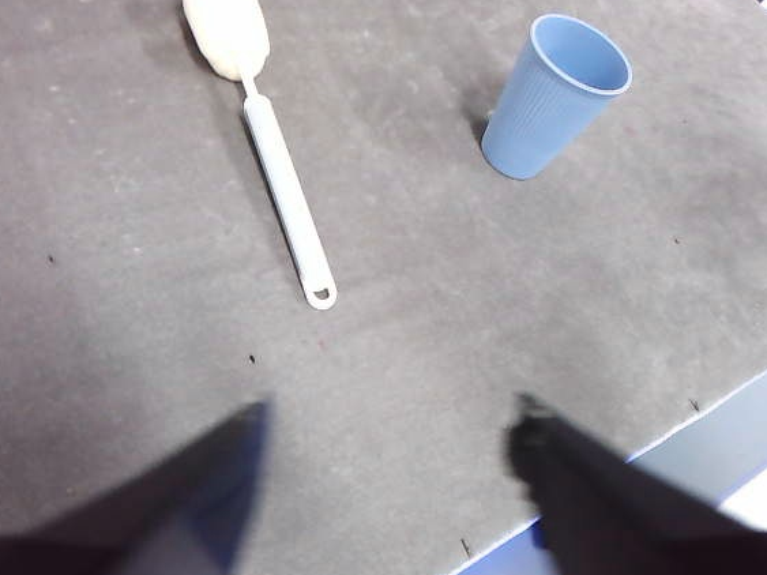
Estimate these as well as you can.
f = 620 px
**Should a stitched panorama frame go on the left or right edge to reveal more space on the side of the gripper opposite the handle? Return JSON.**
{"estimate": "right"}

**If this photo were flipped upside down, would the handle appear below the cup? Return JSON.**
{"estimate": "no"}

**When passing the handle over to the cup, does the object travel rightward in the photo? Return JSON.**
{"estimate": "yes"}

